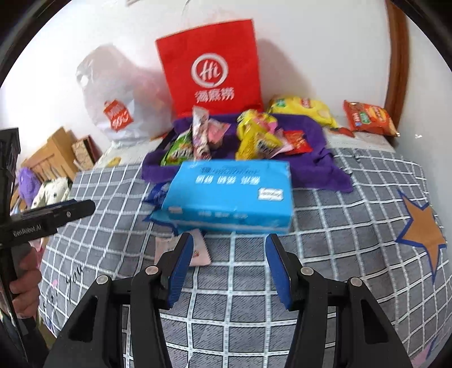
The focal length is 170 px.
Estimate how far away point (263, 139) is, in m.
0.272
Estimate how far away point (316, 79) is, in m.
0.386
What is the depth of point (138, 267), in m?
0.201
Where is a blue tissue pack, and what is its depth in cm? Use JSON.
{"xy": [214, 194], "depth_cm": 19.9}
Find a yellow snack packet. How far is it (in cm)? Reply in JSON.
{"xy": [294, 105], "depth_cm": 38.5}
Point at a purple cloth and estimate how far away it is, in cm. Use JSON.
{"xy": [314, 169], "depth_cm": 23.5}
